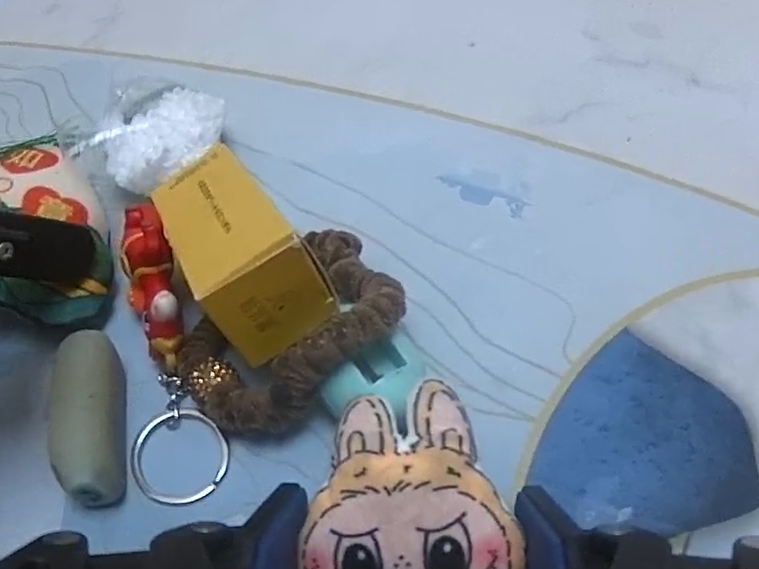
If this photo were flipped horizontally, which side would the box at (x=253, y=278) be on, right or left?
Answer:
right
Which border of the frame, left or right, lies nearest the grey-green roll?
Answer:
left
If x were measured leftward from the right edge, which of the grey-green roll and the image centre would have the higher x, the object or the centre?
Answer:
the object
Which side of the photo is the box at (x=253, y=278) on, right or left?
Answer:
left
